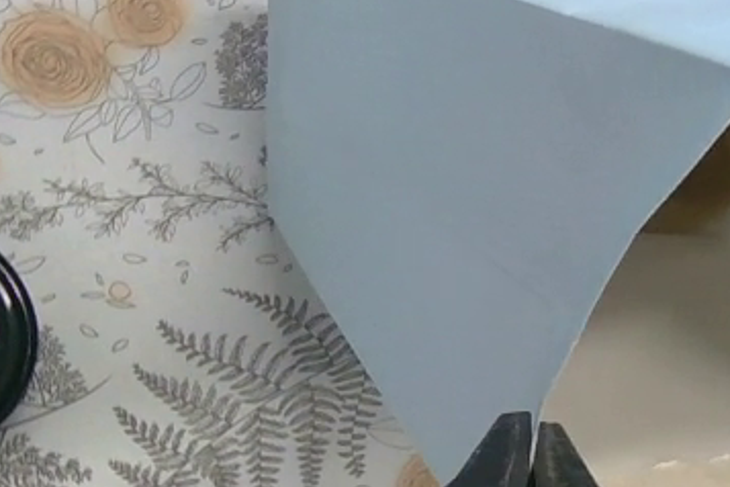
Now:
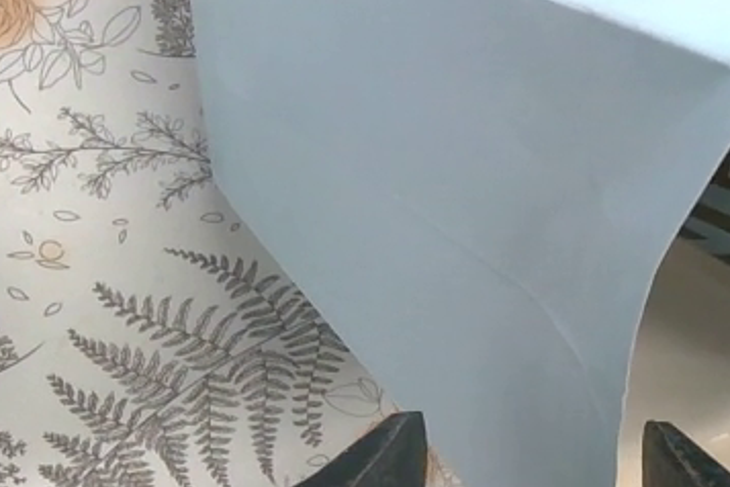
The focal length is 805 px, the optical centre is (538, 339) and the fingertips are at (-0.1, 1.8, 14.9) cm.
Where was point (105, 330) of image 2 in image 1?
[166, 365]
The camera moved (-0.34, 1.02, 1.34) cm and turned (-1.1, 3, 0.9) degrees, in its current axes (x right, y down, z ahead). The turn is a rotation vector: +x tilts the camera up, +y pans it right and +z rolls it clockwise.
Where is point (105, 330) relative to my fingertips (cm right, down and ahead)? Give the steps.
Match in image 1: (166, 365)
Lens distortion: small
With the camera's turn undone = (166, 365) rotated by (1.1, -3, -0.9) degrees = (114, 356)
Shift in y = 356 − 330 = 26 px
Pixels from centre = 356 − 339 = 17 px
Depth = (focal length × move down − pixels from centre × move ahead) ÷ shift = (805 × 1.02 − 17 × 1.34) ÷ 26 = (821.1 − 22.78) ÷ 26 = 798.32 ÷ 26 = 30.7 cm
Right of the camera ≈ -16.7 cm
Down from the camera ≈ -0.3 cm
Offset = (right, down, depth) − fingertips = (-16.7, -0.3, 30.7) − (-0.1, 1.8, 14.9) = (-16.6, -2.1, 15.8) cm
If I closed now, would that point be between the fingertips? no
